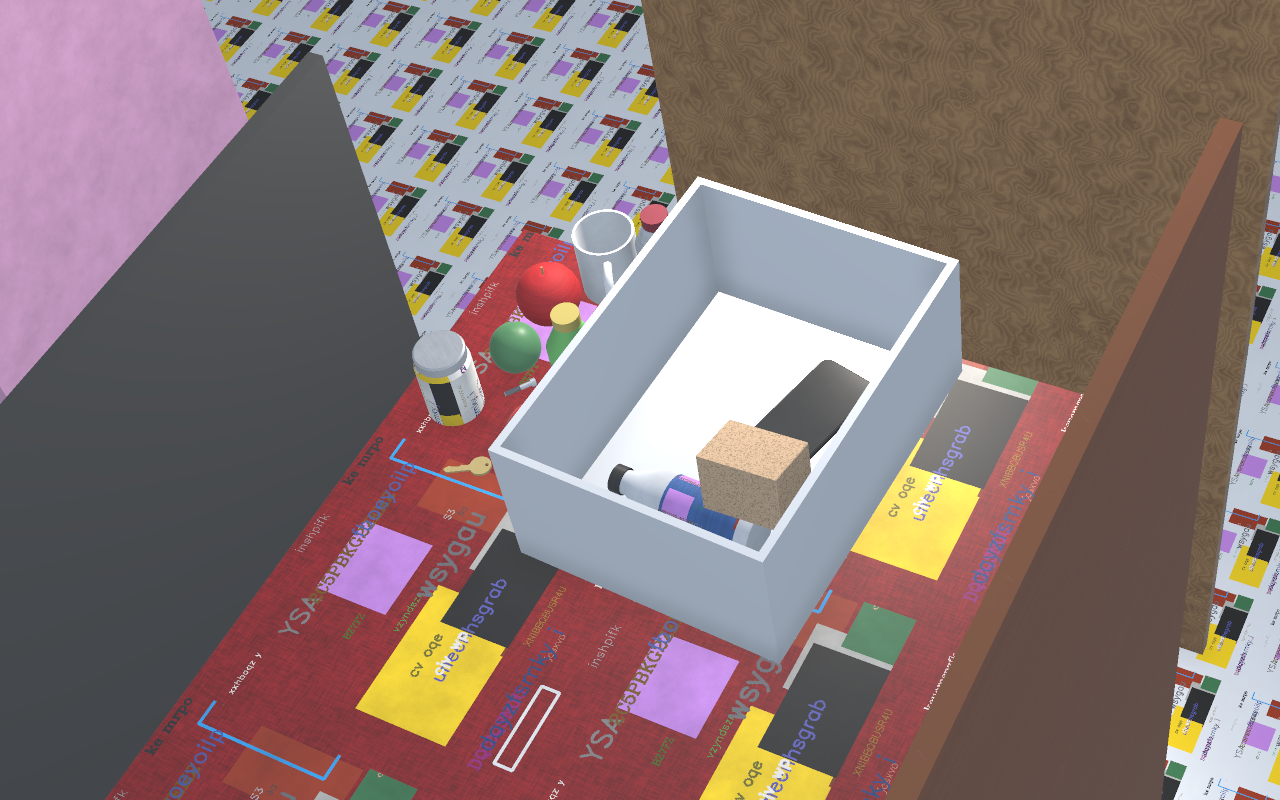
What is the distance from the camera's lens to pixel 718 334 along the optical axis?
216.9cm

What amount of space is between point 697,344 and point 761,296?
8.8 centimetres

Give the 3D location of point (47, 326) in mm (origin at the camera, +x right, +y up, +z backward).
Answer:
(-1043, 129, -3506)

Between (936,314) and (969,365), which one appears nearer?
(936,314)

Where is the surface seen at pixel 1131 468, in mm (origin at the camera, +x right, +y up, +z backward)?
(419, -58, -1700)

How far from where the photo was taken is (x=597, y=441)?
2072 millimetres

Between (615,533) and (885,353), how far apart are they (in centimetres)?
41.1

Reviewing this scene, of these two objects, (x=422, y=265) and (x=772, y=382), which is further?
(x=422, y=265)

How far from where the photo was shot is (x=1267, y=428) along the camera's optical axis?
3.145 m

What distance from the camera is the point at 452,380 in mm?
2082

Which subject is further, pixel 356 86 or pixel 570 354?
pixel 356 86

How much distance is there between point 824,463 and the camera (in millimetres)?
1827

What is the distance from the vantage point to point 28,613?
2100 millimetres

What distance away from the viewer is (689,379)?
213.4cm

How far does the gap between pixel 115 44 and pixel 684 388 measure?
5.713ft

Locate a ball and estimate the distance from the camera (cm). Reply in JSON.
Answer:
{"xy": [515, 347], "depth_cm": 213.7}

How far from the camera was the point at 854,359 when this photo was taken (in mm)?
2119

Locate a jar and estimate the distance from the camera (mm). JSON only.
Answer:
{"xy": [447, 378], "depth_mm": 2081}

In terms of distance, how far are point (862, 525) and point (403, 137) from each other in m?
2.116
